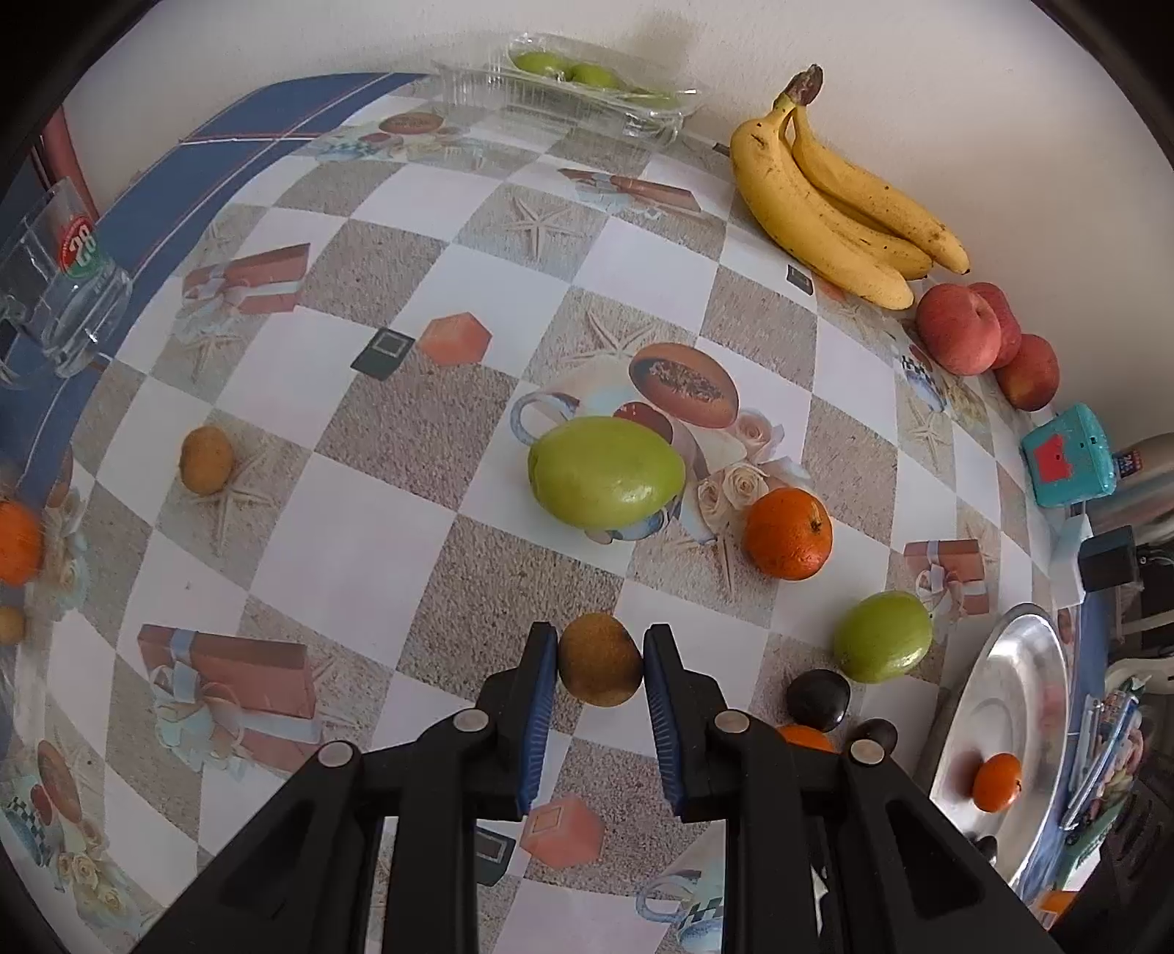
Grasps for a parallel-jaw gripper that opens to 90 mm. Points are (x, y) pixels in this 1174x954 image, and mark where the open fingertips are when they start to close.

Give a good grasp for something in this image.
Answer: [[602, 586], [604, 400]]

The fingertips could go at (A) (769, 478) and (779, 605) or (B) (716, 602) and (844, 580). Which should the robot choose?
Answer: A

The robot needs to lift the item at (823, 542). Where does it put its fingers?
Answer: [[754, 473], [799, 605]]

